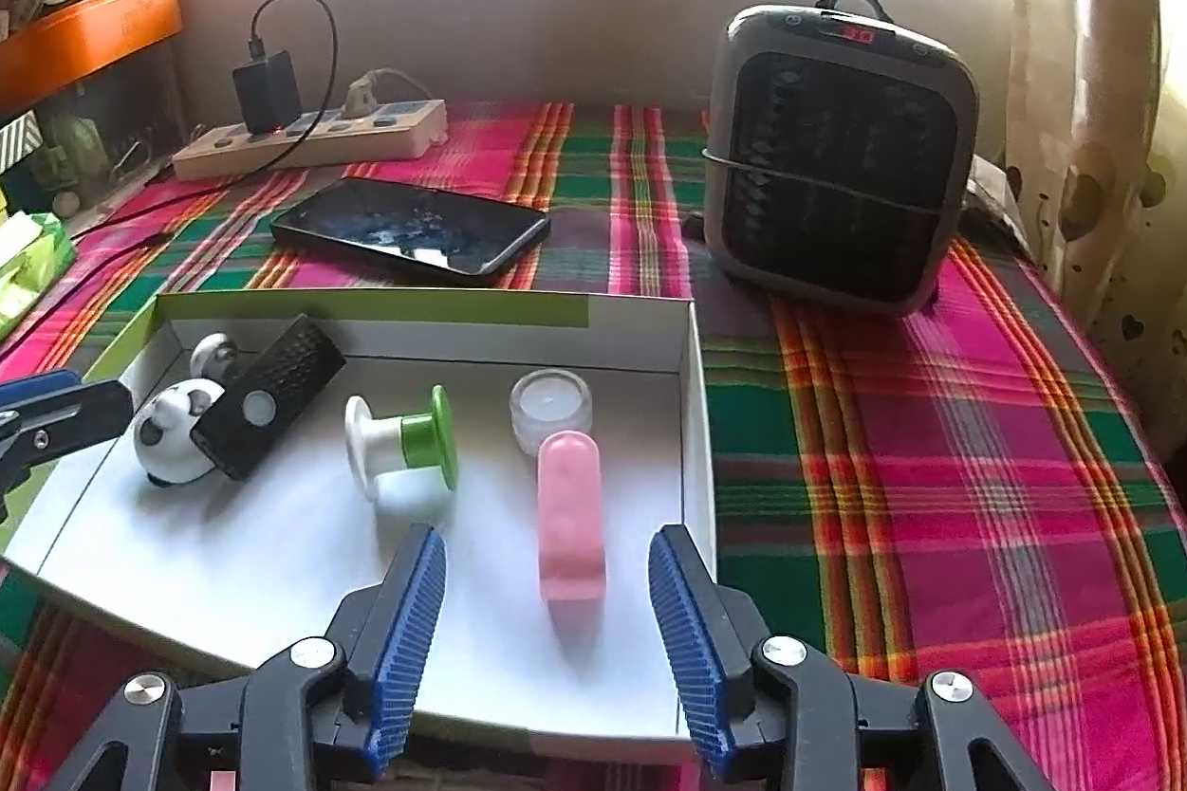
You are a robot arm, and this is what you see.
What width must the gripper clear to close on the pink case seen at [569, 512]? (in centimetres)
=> 1.7 centimetres.
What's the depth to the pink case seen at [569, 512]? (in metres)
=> 0.155 metres.
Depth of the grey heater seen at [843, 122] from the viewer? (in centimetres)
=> 19.0 centimetres.
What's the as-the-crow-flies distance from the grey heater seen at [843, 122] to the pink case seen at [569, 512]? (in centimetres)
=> 18.1 centimetres.
